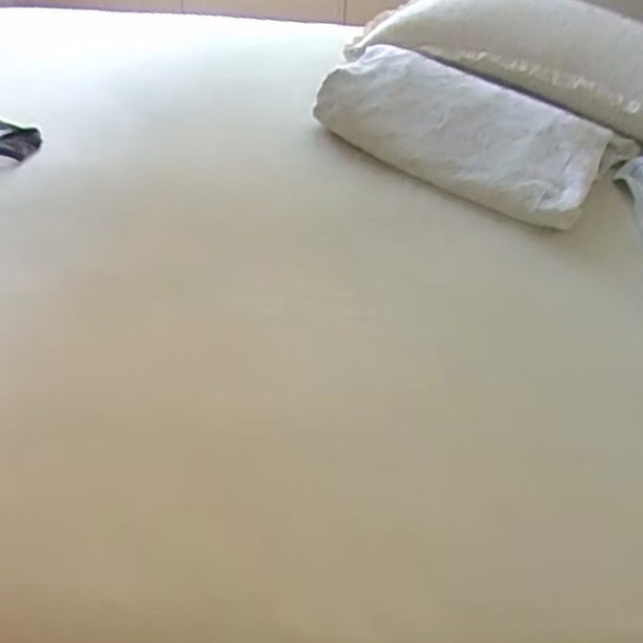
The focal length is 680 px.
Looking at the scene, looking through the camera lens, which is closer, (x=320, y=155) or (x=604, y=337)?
(x=604, y=337)

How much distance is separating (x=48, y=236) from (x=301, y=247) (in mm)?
404

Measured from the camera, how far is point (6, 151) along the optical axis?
1.22m

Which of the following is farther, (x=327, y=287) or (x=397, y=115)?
(x=397, y=115)

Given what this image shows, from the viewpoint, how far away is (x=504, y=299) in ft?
3.50

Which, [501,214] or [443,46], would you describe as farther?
[443,46]

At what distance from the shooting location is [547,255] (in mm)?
1111

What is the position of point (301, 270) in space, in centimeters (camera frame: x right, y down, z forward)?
(-3.1, -8.0, 106.7)

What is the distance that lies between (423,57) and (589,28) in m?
0.34

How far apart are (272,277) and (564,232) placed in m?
0.49

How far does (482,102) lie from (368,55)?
0.27 m

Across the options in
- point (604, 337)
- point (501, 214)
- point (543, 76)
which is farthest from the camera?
point (543, 76)

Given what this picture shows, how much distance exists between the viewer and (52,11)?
5.751 ft

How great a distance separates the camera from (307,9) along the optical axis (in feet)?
5.89

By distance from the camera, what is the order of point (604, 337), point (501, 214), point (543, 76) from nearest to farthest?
point (604, 337)
point (501, 214)
point (543, 76)

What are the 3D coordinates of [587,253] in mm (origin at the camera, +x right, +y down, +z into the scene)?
(434, -112, 1106)

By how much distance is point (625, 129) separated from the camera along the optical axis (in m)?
1.28

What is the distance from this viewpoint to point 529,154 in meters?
1.19

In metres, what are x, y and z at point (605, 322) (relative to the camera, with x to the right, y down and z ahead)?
(0.425, 0.002, 1.017)

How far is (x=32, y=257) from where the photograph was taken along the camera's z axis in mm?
1074

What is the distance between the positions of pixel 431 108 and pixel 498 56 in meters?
0.29

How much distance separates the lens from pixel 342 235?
3.716 feet

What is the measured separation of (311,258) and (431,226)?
0.748ft
